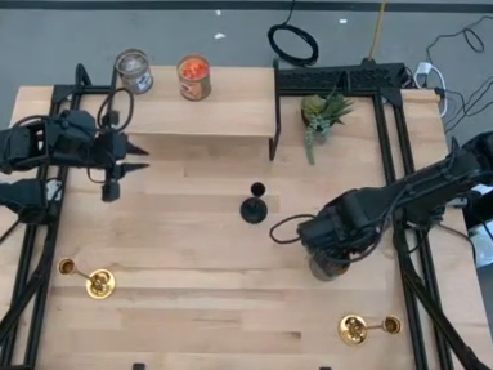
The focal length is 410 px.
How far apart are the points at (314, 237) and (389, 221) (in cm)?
19.9
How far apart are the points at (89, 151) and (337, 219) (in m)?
0.48
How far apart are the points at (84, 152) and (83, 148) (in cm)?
0.8
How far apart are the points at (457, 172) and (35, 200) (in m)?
0.83
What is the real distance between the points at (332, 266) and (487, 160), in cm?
34.4
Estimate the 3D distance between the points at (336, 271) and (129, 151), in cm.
49.7
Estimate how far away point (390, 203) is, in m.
0.69
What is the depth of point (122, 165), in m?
0.82
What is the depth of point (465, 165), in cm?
64.7
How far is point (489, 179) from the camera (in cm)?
65.9
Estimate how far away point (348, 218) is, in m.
0.71
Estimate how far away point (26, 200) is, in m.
0.89
